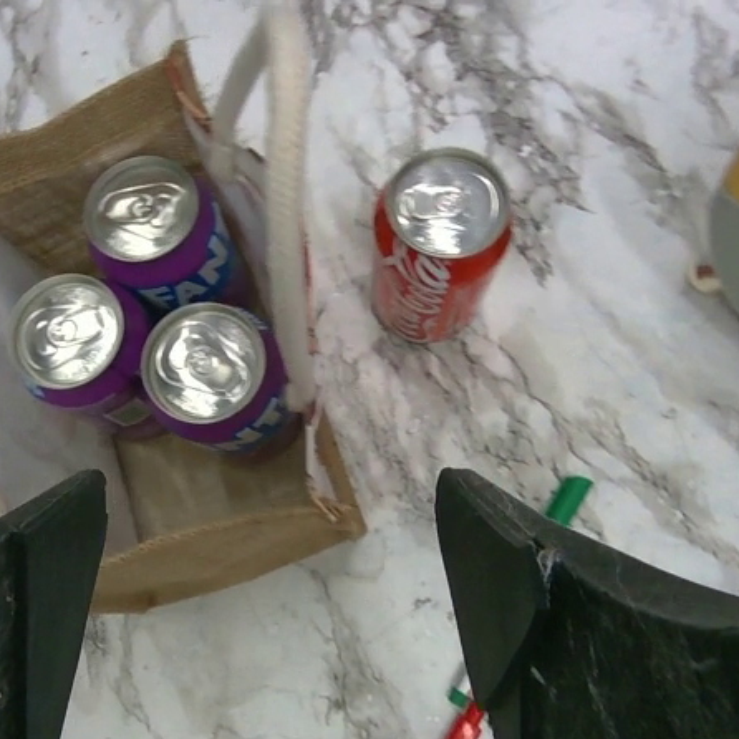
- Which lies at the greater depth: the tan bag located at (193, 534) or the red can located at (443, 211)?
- The red can
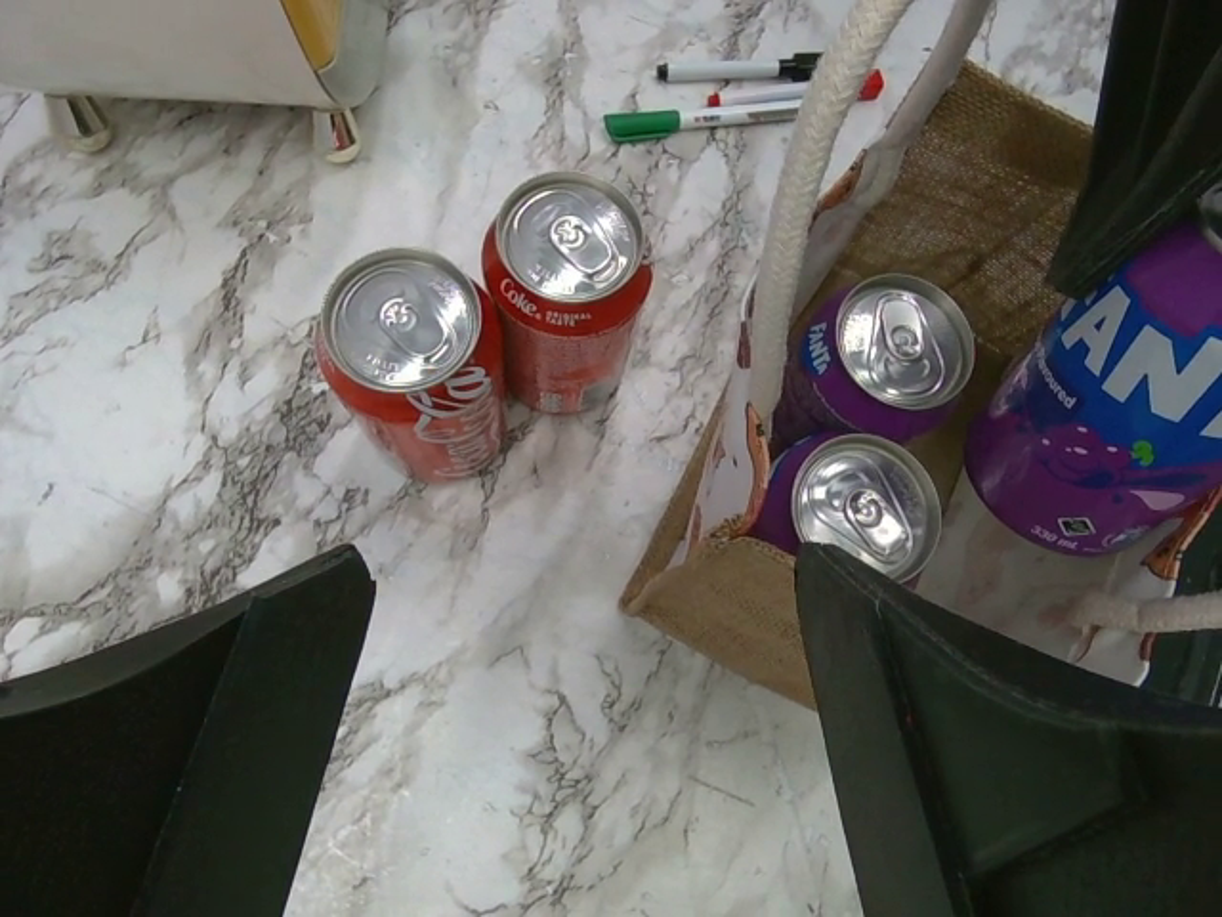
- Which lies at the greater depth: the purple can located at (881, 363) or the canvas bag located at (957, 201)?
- The canvas bag
